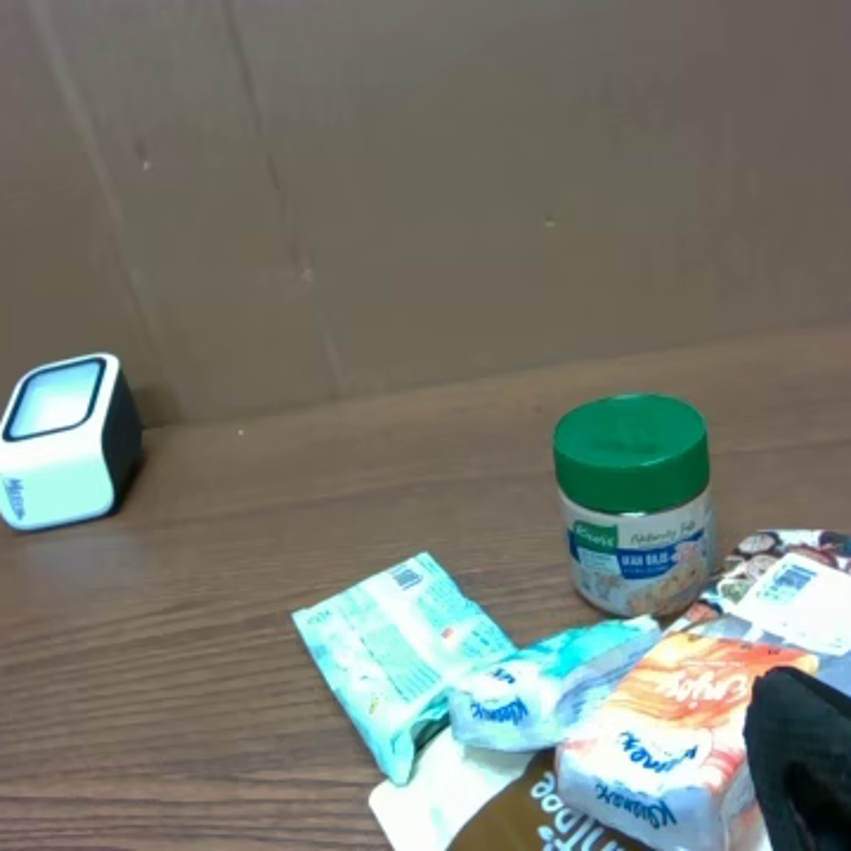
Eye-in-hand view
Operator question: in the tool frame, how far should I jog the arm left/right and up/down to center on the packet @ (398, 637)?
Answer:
Go 0.2 inches right and 6.2 inches down.
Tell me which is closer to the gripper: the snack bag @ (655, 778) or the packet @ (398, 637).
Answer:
Looks like the snack bag.
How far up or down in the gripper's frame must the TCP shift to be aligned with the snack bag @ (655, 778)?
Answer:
The gripper should go 4.0 inches down.
